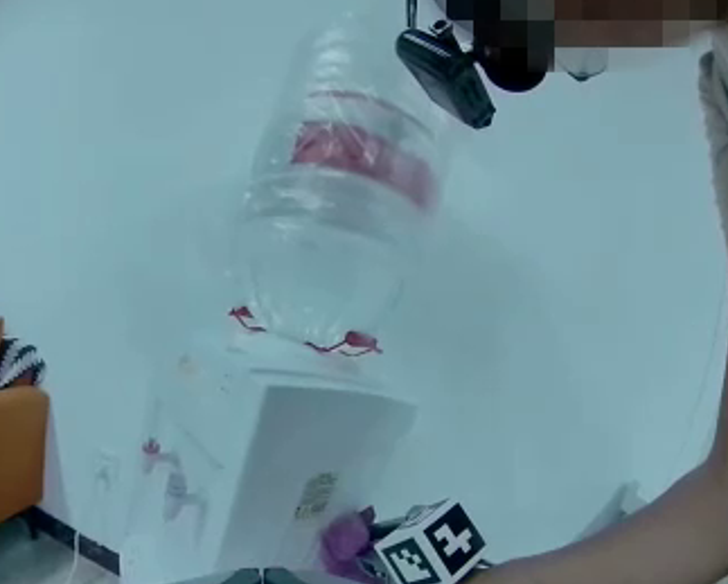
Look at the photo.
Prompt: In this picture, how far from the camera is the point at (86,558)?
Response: Approximately 60.3 cm.

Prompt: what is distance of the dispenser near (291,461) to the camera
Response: Approximately 29.9 cm.

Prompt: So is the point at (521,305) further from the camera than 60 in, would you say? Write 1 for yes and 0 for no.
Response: 0

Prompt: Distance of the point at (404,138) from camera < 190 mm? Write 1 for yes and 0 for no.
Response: 0

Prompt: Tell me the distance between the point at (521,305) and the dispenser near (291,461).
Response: Approximately 64.5 cm.

